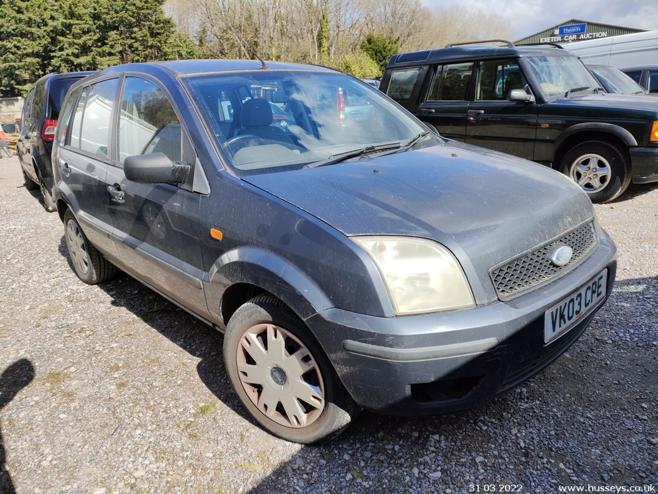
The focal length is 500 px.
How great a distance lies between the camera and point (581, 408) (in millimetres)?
2467

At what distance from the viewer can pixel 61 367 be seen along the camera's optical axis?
3.15 m

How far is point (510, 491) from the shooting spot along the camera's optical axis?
2029 millimetres

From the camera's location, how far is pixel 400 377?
187cm

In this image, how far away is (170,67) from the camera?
3.02 m

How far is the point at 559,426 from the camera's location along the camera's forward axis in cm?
236

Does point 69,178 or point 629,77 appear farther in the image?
point 629,77

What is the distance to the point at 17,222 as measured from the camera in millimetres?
6875

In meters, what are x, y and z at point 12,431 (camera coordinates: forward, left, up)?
(2.59, 1.64, -0.96)

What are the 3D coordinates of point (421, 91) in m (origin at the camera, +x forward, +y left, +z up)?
(7.23, -1.34, 2.26)

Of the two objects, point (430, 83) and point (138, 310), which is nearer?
point (138, 310)

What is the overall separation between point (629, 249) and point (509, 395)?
2.70m

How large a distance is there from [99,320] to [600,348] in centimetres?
345

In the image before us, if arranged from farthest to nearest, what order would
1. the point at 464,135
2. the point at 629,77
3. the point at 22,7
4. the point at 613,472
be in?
the point at 22,7 > the point at 629,77 > the point at 464,135 > the point at 613,472

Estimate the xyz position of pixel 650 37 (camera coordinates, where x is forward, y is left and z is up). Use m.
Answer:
(11.77, -7.59, 4.95)

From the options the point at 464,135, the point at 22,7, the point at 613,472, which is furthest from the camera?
the point at 22,7

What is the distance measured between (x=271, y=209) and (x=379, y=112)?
150cm

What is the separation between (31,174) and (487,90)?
7.07 meters

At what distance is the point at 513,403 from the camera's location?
2.54 metres

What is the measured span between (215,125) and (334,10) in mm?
29630

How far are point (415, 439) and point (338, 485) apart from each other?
0.45 meters

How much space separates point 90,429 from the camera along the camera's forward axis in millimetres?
2549

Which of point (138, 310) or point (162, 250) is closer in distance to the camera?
point (162, 250)
